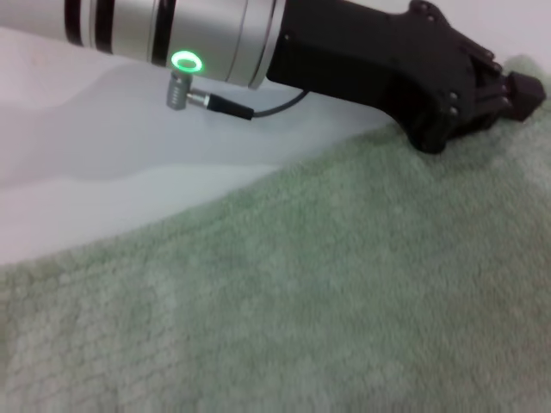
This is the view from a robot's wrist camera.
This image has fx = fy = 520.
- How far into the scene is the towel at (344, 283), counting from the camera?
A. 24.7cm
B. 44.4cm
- A
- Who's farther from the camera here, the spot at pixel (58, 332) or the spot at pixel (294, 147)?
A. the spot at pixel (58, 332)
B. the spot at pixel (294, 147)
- B
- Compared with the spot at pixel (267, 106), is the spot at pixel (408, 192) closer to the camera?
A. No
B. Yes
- B
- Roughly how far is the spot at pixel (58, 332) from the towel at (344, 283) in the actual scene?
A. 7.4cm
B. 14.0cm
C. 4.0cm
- B
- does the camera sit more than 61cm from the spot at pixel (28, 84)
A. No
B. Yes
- A
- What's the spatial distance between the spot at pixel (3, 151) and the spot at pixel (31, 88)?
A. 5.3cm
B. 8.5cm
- A
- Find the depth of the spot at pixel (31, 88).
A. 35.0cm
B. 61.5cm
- A
